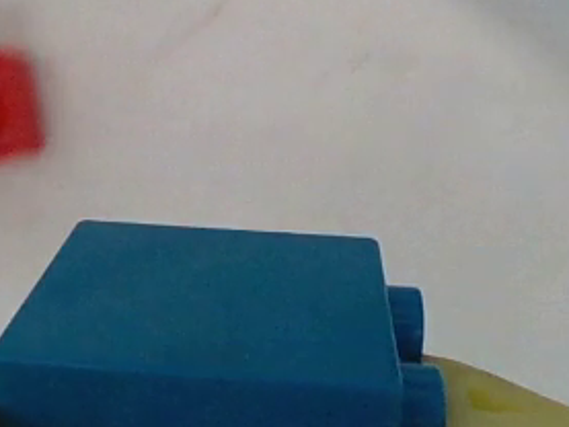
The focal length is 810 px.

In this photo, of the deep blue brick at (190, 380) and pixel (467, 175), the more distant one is pixel (467, 175).
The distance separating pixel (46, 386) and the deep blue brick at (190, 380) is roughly 14mm.
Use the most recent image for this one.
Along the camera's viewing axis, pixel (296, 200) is 231mm out.
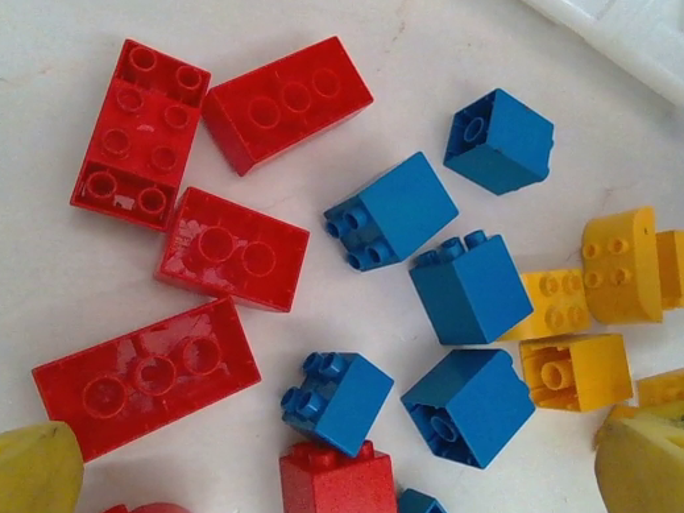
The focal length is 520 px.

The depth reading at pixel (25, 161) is 174mm.
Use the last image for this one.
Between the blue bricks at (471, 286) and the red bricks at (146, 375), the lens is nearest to the red bricks.
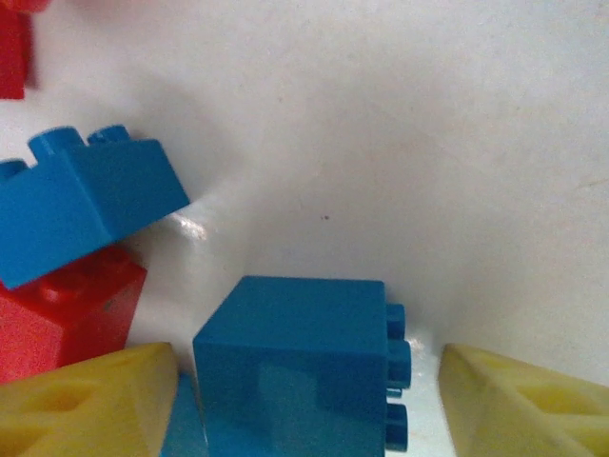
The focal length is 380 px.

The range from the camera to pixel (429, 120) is 83mm.
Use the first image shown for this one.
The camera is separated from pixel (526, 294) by 224mm.
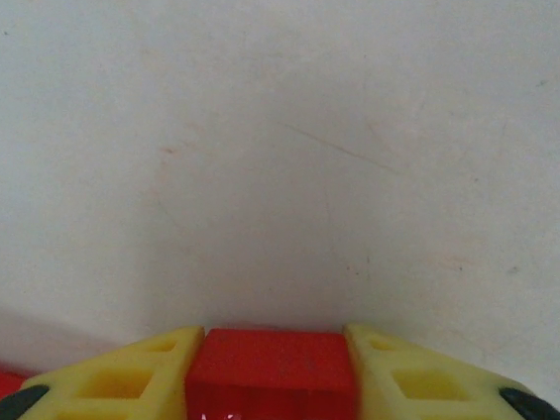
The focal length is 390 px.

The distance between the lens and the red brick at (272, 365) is 81mm.
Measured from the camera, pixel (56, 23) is 85mm away.
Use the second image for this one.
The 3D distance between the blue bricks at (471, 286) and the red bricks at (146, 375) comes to 130mm.
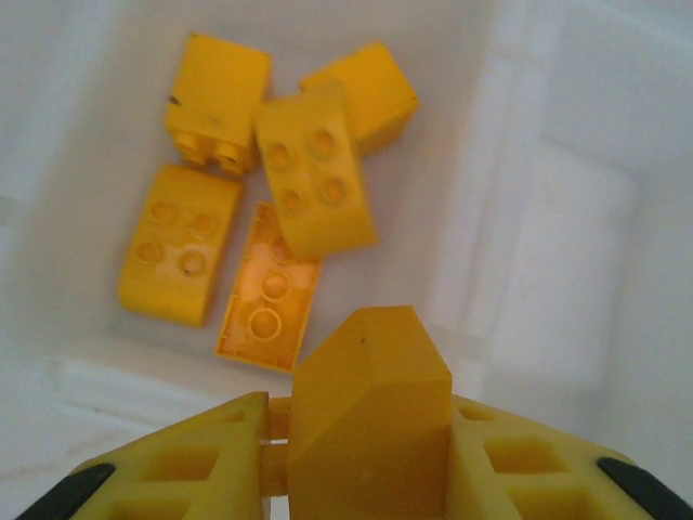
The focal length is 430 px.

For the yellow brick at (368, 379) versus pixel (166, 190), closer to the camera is the yellow brick at (368, 379).
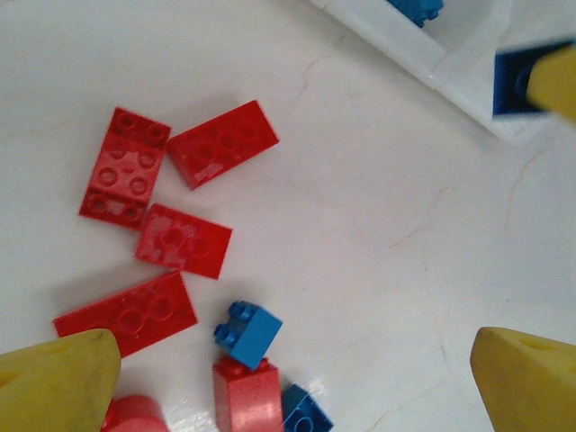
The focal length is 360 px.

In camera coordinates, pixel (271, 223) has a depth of 250mm.
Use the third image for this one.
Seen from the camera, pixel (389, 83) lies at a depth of 82mm.
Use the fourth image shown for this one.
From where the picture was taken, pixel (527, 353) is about 91mm away.
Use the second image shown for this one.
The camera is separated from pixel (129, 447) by 175mm.
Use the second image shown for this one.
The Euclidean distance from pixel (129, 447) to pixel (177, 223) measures 79mm.
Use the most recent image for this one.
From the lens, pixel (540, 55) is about 155mm away.
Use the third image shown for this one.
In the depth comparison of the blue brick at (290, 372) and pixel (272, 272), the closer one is the blue brick at (290, 372).
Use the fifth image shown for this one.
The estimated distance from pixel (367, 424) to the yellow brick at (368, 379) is 8mm.
